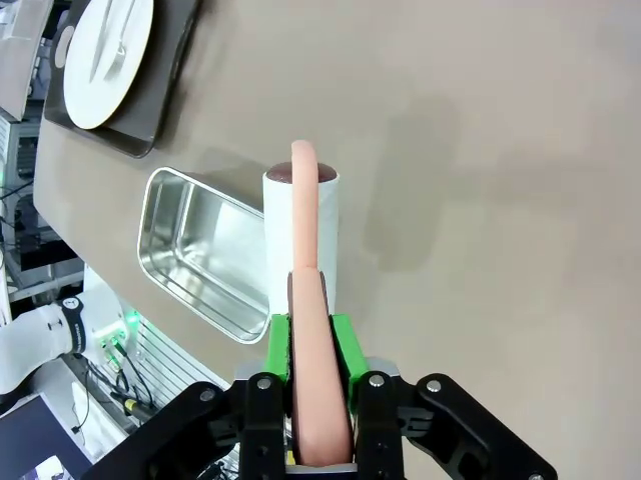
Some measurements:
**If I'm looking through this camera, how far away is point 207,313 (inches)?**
13.7 inches

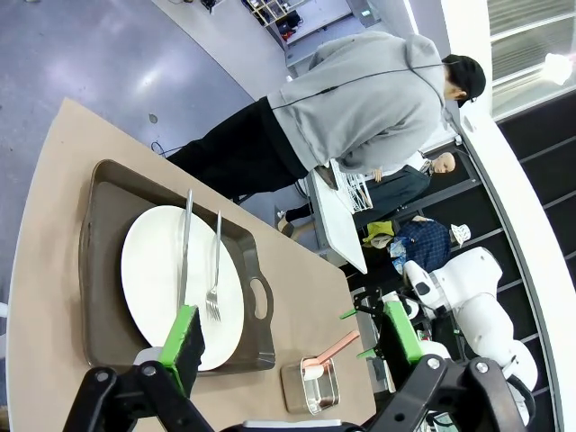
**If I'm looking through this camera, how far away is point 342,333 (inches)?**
40.5 inches

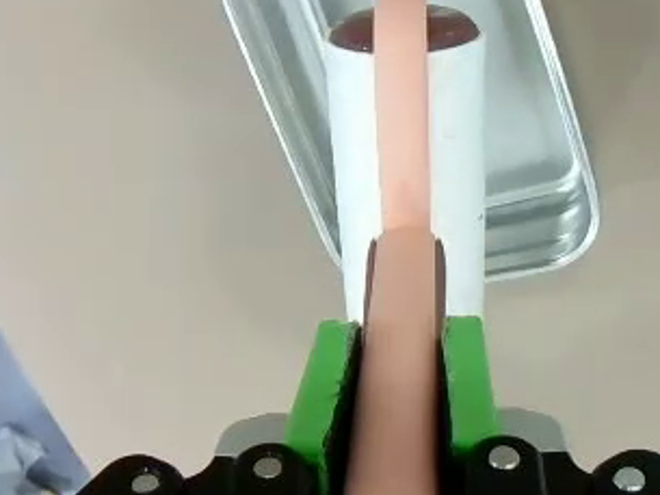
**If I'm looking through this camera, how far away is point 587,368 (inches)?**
16.4 inches

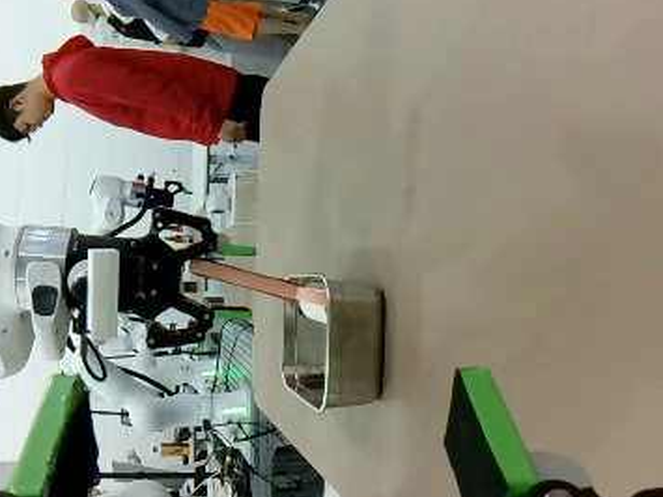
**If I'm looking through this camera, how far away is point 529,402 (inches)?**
15.1 inches

